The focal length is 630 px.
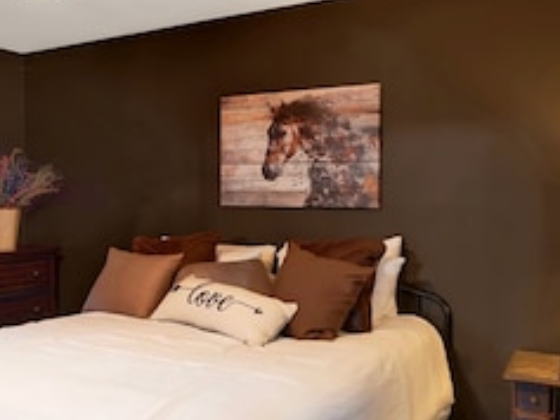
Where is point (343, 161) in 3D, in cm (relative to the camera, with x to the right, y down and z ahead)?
(32, -26, 347)

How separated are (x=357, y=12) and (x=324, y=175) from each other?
34.9 inches

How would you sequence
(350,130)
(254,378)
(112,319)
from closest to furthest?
(254,378), (112,319), (350,130)

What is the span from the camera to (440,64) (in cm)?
326

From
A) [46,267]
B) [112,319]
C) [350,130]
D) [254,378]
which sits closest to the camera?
[254,378]

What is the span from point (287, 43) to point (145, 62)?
40.8 inches

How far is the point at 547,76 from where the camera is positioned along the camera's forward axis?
3058mm

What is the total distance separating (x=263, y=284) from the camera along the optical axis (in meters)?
2.96

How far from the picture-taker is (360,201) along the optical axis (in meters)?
3.44

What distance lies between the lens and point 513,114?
3.12 meters

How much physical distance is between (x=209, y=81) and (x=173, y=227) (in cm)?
95

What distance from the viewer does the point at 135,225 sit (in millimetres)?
4135

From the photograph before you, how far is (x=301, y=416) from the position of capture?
1.76 metres

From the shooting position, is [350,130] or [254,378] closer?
[254,378]

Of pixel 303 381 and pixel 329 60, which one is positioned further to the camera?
pixel 329 60

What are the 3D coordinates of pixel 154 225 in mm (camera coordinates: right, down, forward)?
(-840, 99, 4058)

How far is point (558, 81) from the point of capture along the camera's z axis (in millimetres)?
3036

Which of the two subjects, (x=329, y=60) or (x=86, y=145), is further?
(x=86, y=145)

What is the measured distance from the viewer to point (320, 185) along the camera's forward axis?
353 cm

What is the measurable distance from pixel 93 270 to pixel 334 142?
6.39ft

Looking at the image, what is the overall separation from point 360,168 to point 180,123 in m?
1.23

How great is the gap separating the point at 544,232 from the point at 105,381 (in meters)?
2.12

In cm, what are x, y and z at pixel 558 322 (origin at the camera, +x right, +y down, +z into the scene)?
(123, 51, 304)
